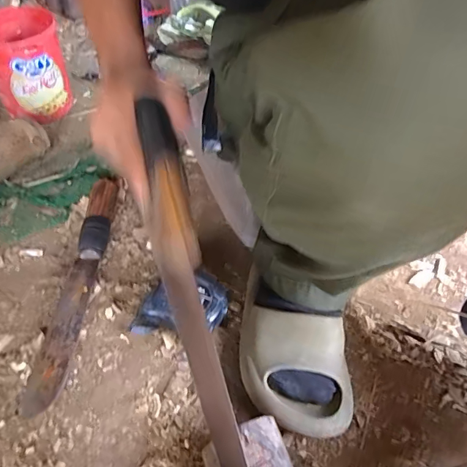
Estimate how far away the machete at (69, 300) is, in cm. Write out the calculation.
Edge pixels: (113, 177), (31, 418)
Actual size ≈ 32.5 cm
Size in the image = √((113 − 31)² + (418 − 177)²) = 255 px
Focal length ≈ 430 px
Depth = focal length × actual size ÷ size in the image = 430 × 32.5 ÷ 255 = 54.8 cm
